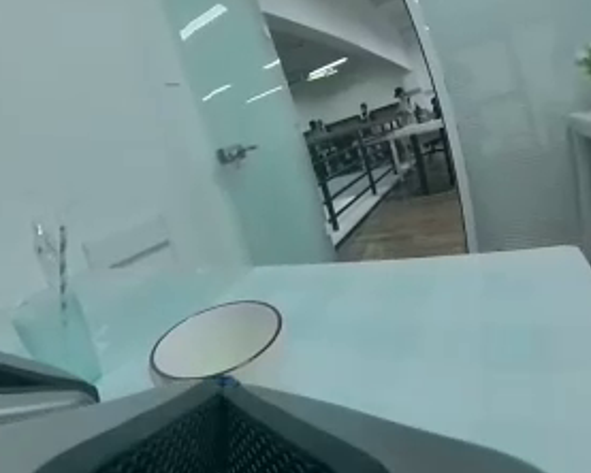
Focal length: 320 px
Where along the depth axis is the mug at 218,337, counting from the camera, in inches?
7.7 in
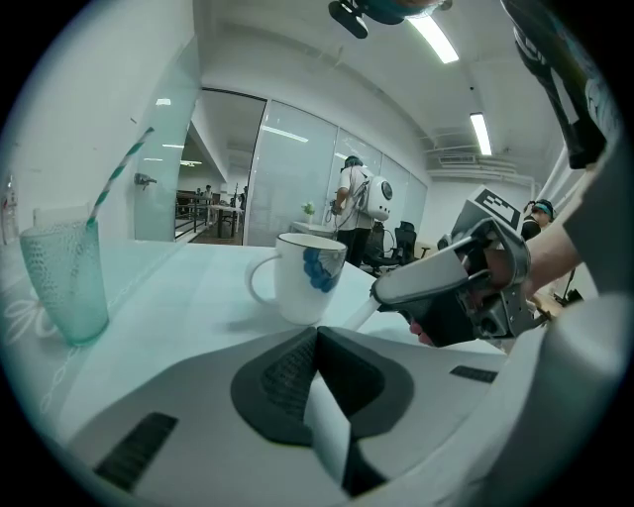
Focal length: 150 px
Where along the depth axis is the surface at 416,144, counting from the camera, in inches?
109.5 in
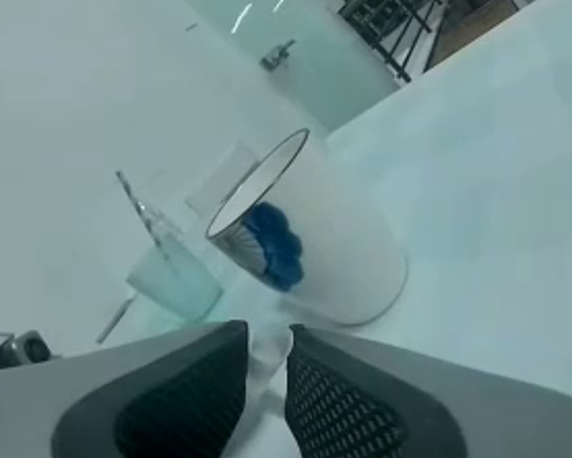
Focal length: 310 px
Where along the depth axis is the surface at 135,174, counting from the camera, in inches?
39.0 in
